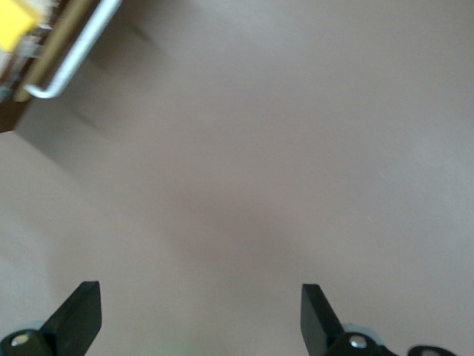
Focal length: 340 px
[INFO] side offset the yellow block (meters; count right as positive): -0.238
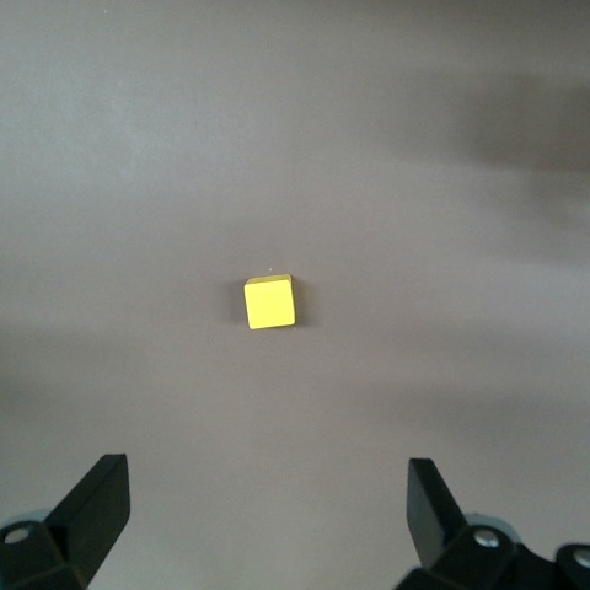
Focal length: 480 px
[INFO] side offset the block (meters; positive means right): -0.024
